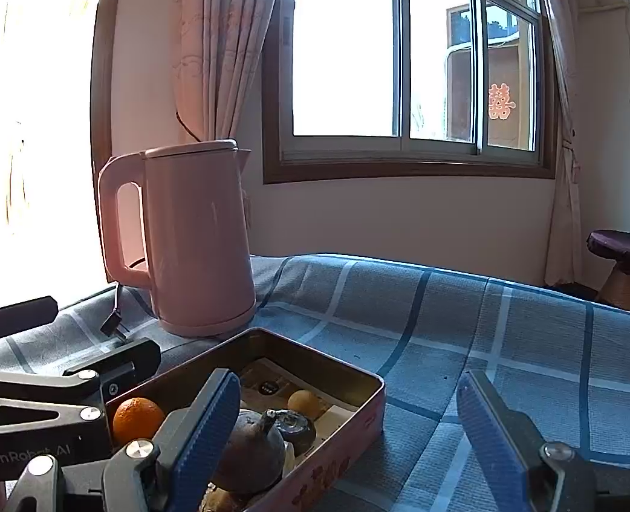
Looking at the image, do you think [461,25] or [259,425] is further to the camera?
[461,25]

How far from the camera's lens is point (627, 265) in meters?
1.414

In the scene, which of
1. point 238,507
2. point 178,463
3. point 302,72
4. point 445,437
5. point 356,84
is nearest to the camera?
point 178,463

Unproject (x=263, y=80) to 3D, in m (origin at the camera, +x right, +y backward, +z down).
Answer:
(-0.173, -1.091, -0.561)

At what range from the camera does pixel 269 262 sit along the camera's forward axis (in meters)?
0.569

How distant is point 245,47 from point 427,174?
902mm

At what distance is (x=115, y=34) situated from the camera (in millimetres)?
848

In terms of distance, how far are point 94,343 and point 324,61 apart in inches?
48.79

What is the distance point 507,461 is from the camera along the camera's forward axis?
0.071 meters

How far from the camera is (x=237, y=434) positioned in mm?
173

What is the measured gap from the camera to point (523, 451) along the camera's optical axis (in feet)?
0.228

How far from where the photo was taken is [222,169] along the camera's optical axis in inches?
16.05

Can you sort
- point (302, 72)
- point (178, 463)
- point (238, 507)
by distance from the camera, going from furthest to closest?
point (302, 72) > point (238, 507) > point (178, 463)

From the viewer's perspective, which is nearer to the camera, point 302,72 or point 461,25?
point 302,72

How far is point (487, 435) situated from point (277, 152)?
117.7 cm

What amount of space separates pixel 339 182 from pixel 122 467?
4.216ft

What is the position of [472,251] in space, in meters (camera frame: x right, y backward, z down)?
(0.781, -1.734, -0.027)

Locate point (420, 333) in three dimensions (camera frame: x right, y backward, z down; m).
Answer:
(0.119, -0.401, 0.087)

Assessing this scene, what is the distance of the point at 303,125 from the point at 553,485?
135.1 centimetres

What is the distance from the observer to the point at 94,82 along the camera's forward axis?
2.856 ft

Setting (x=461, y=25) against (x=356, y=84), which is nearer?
(x=356, y=84)

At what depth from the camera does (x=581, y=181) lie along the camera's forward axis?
1998 millimetres

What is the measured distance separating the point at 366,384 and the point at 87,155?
1.098 m
